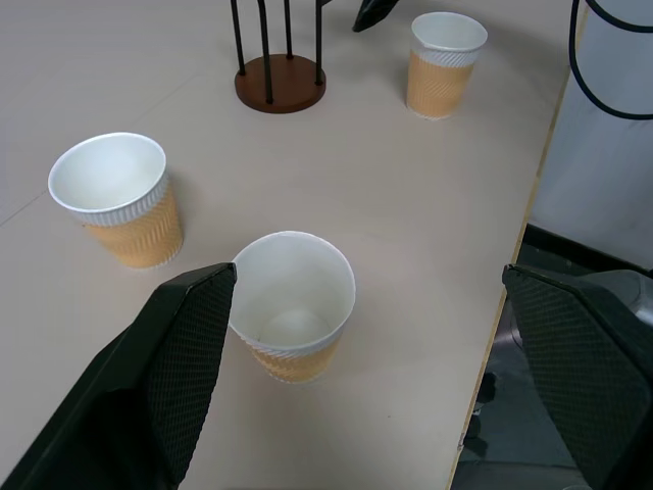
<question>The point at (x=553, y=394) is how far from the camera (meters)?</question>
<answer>0.082 meters.</answer>
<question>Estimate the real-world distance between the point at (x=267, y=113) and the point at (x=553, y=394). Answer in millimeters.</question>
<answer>About 411 millimeters apart.</answer>
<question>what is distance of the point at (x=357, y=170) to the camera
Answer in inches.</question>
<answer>Around 15.3 inches.</answer>
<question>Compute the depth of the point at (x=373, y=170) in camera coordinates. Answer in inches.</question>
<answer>It's 15.3 inches away.</answer>
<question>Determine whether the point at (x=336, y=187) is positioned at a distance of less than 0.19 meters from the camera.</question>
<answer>no</answer>
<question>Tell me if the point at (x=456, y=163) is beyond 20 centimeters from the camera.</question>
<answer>yes</answer>
